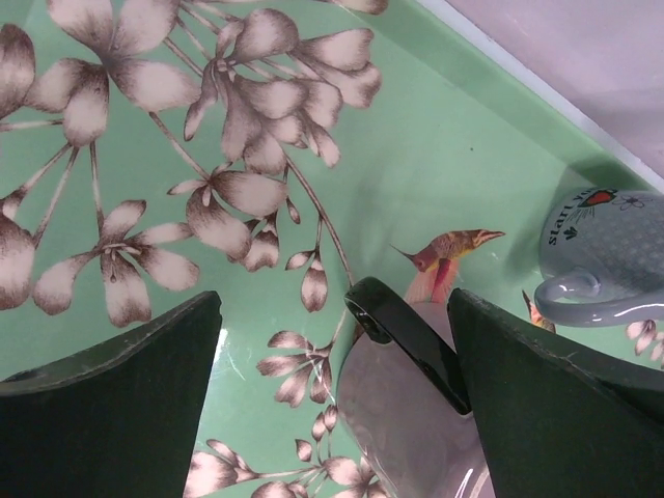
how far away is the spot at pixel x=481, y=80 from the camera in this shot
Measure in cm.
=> 19.4 cm
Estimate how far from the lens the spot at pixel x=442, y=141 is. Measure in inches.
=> 7.8 in
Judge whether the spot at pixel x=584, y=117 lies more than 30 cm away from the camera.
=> No
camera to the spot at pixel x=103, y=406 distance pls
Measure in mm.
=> 75 mm
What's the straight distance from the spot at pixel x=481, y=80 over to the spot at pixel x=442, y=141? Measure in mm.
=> 34 mm
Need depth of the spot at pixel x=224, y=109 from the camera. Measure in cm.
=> 16.2 cm
